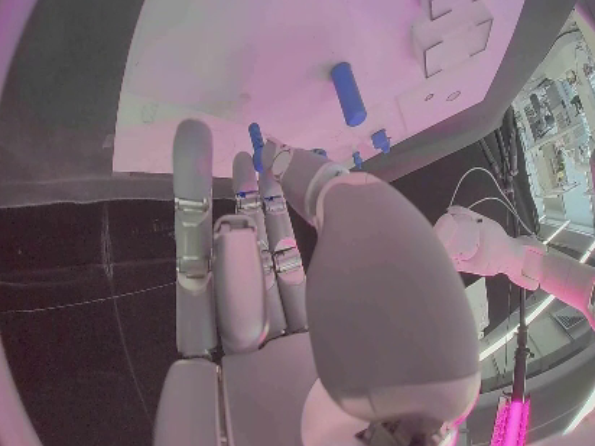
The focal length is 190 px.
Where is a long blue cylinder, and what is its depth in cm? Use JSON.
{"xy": [354, 111], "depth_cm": 12.9}
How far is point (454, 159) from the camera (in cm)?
65.7
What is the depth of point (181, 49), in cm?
8.3
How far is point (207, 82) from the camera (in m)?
0.115
